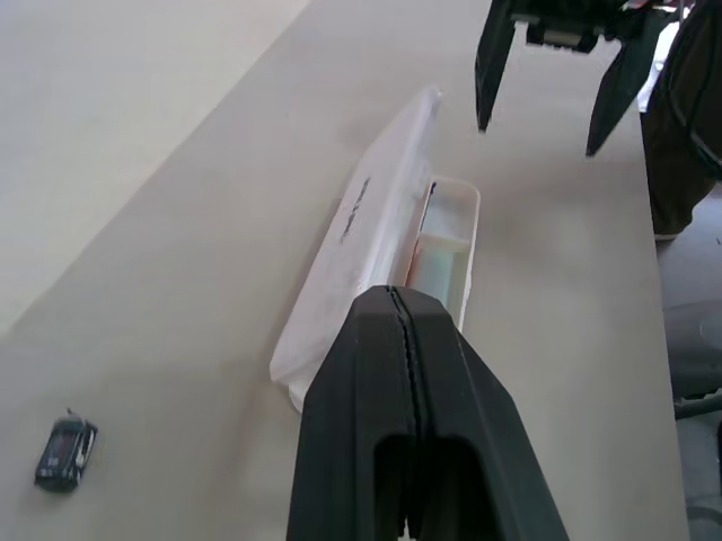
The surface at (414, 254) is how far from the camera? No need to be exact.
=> Approx. 0.31m.
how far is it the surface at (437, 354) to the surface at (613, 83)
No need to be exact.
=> Approx. 0.25m.
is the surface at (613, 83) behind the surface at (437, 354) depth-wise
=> Yep.
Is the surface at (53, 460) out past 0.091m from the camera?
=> Yep.
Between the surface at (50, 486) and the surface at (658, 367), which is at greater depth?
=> The surface at (658, 367).
